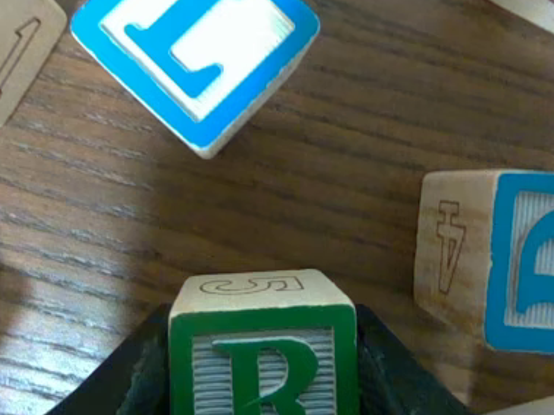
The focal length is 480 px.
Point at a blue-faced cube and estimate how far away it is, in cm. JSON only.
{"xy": [196, 27], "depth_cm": 7.6}
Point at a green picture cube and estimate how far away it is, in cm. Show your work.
Pixel: (260, 325)
Endpoints: (170, 349), (355, 349)
Span in pixels = 355 - 170 = 185 px
Actual span ≈ 3.0 cm
Depth = focal length * actual span / span in pixels = 480 * 3.0 / 185 = 7.8 cm
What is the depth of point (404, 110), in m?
0.109
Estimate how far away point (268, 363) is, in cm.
7.5
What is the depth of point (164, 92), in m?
0.075
